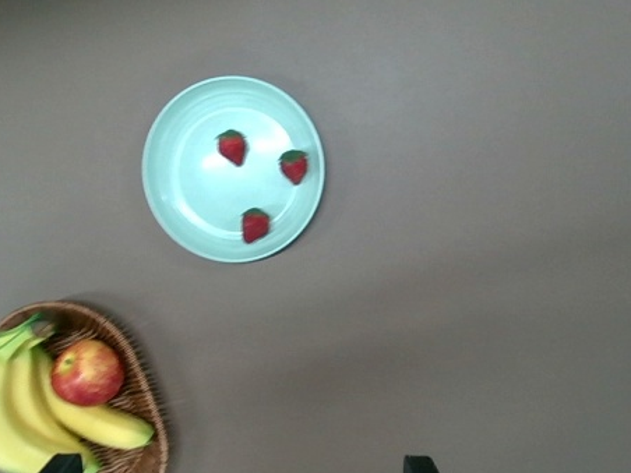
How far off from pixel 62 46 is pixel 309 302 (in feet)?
1.317

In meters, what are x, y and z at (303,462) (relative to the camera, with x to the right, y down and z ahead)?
(-0.014, 0.269, 0.631)

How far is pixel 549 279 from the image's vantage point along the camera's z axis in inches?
23.45

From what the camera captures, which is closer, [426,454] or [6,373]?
[6,373]

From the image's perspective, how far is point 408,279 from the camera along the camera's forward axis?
0.604 metres

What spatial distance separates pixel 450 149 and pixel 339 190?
0.124m

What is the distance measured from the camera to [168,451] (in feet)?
2.092

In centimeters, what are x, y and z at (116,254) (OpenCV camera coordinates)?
(-23.3, 2.1, 61.9)

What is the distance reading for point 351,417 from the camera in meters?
0.622

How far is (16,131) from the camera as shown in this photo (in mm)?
612

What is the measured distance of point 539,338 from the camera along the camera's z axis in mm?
602

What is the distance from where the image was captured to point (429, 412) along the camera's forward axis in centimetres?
61.6

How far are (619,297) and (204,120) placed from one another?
0.485 m

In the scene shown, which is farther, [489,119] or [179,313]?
[179,313]

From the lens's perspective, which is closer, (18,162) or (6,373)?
(6,373)

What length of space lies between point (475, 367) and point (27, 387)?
0.496 meters

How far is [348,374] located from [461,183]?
0.808 ft

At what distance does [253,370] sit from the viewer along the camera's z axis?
62.4 cm

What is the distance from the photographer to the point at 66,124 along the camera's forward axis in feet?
1.994

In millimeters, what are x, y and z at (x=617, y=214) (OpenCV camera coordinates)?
(315, -23, 586)

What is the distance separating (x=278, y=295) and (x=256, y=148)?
16.5 centimetres
